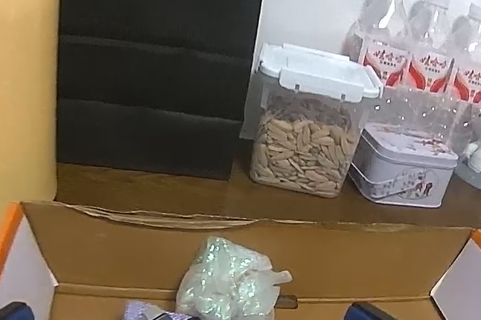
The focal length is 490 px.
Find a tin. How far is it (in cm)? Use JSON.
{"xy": [401, 161], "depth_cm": 46.7}
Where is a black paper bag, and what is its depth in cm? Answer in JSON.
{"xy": [161, 11], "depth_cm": 41.7}
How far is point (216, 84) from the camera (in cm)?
44.5
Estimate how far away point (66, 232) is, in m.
0.293
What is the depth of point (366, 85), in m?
0.430
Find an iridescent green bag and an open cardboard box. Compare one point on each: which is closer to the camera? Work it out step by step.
Iridescent green bag: pixel (225, 281), depth: about 27.0 cm
Open cardboard box: pixel (245, 223), depth: about 29.8 cm
Depths: 27.0 < 29.8
Closer: iridescent green bag
